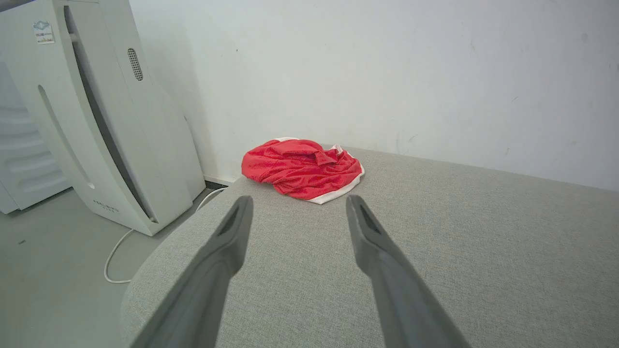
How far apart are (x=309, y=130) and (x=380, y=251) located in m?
0.739

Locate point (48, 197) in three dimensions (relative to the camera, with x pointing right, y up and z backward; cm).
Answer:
(-129.2, -6.6, -111.0)

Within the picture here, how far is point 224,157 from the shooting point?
1.016 m

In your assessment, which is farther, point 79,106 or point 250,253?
point 79,106

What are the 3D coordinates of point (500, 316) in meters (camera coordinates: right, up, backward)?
(0.181, -0.125, -0.215)

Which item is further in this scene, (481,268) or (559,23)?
(559,23)

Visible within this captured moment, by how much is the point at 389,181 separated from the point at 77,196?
146.6cm

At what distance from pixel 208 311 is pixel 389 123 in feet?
2.266

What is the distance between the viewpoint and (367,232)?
8.2 centimetres

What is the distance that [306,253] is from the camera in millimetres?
292

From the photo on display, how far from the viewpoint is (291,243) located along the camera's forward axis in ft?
1.005

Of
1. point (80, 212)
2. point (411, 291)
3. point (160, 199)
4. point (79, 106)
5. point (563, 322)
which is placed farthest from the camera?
point (80, 212)

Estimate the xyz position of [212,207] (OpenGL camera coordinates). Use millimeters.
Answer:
(-166, -40, -406)

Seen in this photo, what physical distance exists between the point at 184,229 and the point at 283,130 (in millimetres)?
536

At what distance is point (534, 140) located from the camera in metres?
0.549

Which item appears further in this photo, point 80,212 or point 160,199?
point 80,212

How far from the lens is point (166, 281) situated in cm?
29.1

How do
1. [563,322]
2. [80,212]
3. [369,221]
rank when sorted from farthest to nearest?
[80,212]
[563,322]
[369,221]

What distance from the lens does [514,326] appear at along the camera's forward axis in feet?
0.680

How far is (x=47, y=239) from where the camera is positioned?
867 millimetres

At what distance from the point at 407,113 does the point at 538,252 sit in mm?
463

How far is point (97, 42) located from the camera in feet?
1.846

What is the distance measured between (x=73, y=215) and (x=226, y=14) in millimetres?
1064
